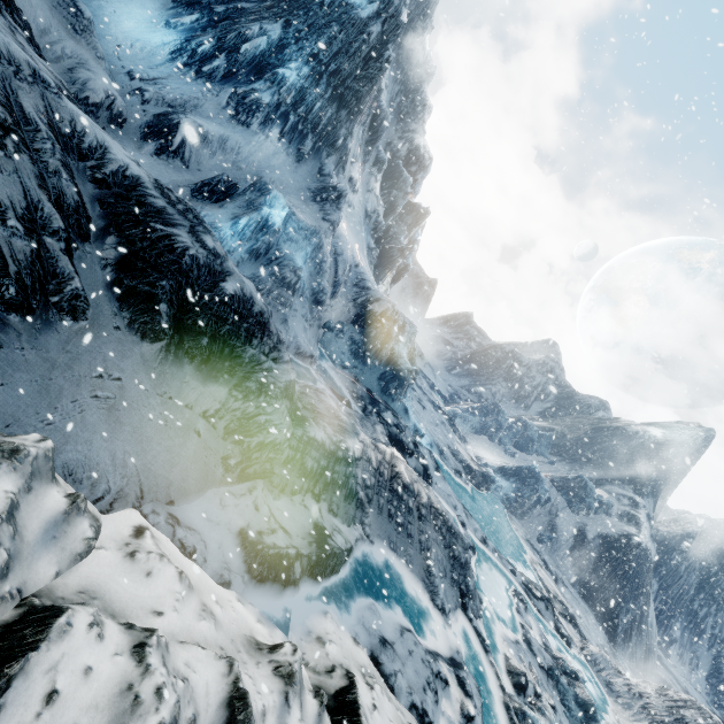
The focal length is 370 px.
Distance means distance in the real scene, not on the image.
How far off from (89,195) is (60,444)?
5.72 m

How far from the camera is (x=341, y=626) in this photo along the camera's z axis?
8.53m

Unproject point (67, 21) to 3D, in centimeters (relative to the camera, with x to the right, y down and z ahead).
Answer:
(-1242, -1435, 1562)

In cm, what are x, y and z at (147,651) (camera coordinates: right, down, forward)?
(-230, 310, 393)

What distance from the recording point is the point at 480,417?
59827 mm

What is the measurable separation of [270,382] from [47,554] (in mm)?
6307

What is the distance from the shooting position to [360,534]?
11722 mm

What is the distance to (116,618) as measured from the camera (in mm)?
4312

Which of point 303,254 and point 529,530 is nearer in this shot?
point 303,254

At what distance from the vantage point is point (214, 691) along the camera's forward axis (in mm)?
4471

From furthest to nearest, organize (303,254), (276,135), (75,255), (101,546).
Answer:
(276,135) → (303,254) → (75,255) → (101,546)

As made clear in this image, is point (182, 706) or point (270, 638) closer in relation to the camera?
point (182, 706)

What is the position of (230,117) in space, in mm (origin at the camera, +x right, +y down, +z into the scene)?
(-7568, -14022, 21238)

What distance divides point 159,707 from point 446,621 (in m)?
11.7

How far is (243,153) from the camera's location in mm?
21254

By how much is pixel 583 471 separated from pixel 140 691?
6991 centimetres

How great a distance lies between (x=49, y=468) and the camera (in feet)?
15.9

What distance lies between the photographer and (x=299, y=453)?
10.7 m

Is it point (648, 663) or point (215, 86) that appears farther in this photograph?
point (648, 663)

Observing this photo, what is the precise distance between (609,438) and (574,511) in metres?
23.4

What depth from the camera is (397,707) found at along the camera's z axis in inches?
301

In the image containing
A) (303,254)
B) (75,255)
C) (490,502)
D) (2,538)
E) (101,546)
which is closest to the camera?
(2,538)

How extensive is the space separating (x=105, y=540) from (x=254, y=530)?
325 cm
